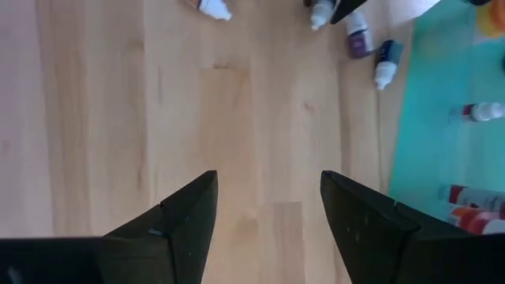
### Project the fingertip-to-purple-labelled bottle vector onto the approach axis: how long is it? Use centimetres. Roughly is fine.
16cm ahead.

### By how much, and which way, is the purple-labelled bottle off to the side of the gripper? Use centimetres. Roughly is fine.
9cm right or so.

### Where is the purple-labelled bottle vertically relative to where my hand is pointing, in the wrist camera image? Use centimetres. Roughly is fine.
Just 7cm up.

